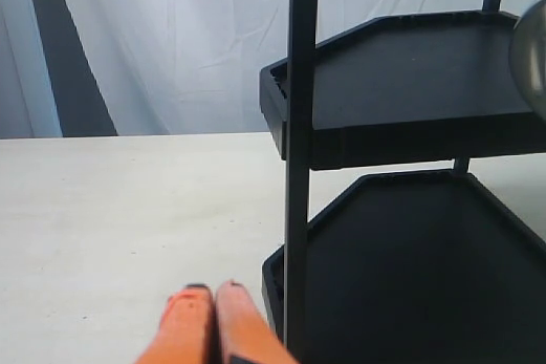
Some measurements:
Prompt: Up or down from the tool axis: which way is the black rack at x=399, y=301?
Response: In the gripper's own frame, pointing straight at the black rack at x=399, y=301 requires the gripper to move down.

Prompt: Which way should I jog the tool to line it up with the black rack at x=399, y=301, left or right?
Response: In the photo, the black rack at x=399, y=301 is found to the right of the gripper.

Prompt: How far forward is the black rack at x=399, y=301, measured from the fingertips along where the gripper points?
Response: Along the gripper's pointing direction, the black rack at x=399, y=301 lies ahead of the fingertips by 23.2 centimetres.

